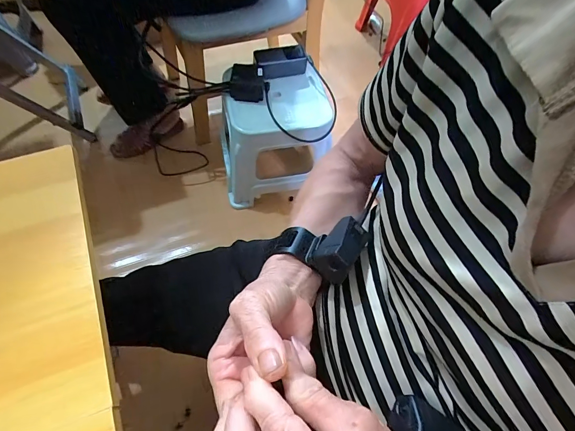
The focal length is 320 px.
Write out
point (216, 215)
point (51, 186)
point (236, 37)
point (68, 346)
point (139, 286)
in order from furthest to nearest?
point (216, 215), point (236, 37), point (139, 286), point (51, 186), point (68, 346)

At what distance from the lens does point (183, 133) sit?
43.83 inches

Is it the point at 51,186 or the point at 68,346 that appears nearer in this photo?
the point at 68,346

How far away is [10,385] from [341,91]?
1320mm

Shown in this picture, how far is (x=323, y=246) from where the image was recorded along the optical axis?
27.8cm

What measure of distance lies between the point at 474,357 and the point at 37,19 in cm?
186.6

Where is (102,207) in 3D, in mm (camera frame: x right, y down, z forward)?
(-506, -21, 867)

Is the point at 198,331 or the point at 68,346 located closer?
the point at 68,346

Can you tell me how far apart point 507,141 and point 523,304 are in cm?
8.9

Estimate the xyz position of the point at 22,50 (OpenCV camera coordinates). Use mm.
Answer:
(-872, -543, 1047)

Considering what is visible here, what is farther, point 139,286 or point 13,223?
point 139,286

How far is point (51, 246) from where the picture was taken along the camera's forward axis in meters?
0.318

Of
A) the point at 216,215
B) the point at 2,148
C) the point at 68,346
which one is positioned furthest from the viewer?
the point at 2,148

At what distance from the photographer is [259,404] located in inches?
6.69

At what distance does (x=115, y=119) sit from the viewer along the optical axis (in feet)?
3.447

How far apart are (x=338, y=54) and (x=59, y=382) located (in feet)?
4.414

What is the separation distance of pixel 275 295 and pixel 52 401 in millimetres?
203

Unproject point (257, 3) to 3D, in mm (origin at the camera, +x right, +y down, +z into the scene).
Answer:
(-77, -541, 825)

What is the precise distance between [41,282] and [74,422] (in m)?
0.130

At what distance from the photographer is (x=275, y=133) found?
2.449ft

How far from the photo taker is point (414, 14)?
1.093 metres

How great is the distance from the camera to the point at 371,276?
0.295m

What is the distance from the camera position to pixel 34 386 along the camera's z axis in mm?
258
